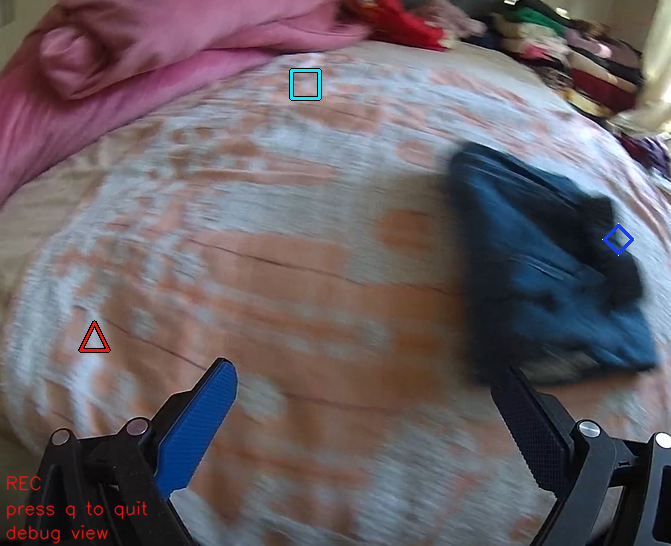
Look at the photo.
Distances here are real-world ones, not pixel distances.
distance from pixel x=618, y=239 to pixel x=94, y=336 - 356mm
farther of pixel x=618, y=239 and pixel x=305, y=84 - pixel x=305, y=84
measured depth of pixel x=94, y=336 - 153mm
